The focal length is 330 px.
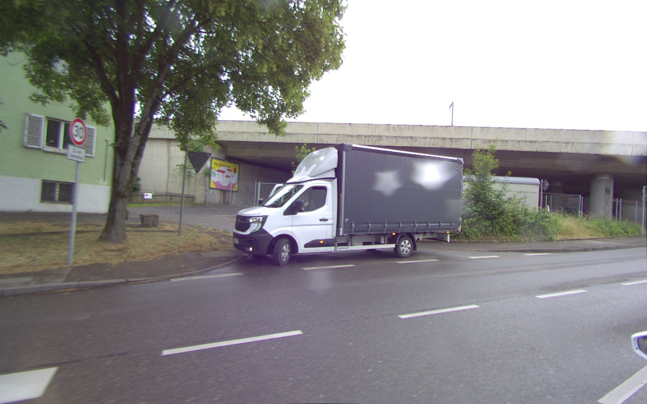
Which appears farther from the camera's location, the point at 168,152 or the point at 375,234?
the point at 168,152

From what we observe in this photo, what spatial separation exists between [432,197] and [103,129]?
1521 cm

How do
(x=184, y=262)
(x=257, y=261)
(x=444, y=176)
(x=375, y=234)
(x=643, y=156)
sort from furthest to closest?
(x=643, y=156)
(x=444, y=176)
(x=375, y=234)
(x=257, y=261)
(x=184, y=262)

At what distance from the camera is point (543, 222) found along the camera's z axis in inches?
623

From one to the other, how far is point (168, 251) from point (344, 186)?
16.8 feet

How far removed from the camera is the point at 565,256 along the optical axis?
1134cm

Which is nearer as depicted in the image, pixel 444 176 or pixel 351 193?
pixel 351 193

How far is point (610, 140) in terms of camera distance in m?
25.1

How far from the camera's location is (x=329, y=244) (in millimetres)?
9256

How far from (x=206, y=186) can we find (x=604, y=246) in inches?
1108

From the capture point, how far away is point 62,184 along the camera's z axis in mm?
14737

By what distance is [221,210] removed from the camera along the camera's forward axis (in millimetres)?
23409

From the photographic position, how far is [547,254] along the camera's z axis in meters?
11.8

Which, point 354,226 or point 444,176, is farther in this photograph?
point 444,176

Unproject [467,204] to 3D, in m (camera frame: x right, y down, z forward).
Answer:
(6.94, -0.01, 16.26)

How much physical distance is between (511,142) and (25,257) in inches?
1140

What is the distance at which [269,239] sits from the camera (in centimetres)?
836

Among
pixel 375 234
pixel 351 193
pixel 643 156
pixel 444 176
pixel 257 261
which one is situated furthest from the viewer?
pixel 643 156

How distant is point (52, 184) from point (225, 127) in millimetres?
15075

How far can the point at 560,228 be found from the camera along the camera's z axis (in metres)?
17.3

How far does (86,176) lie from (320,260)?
12779 mm

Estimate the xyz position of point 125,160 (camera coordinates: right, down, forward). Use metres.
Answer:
(-5.26, -1.10, 8.71)

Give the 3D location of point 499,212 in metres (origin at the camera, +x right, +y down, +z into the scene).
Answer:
(8.46, 0.38, 16.12)
